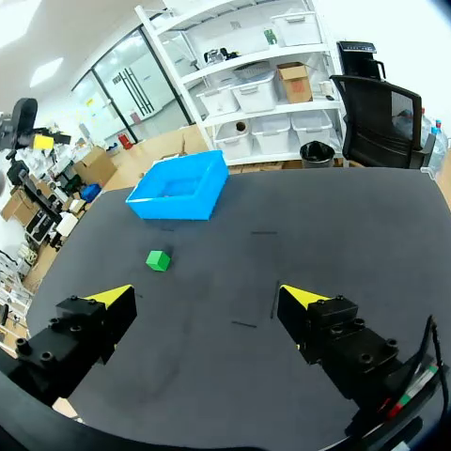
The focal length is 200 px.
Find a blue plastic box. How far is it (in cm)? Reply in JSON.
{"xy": [181, 187], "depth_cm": 54.7}
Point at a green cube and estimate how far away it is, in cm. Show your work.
Location: (158, 260)
Endpoints: (147, 257), (169, 263)
Apparent size = √((169 - 147)² + (263 - 257)²) = 23 px
Actual size ≈ 4.4 cm
Distance = focal length × actual size / apparent size = 200 × 4.4 / 23 = 38.3 cm
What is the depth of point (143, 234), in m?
0.47
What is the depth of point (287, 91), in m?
1.06
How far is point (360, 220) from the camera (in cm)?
27.2
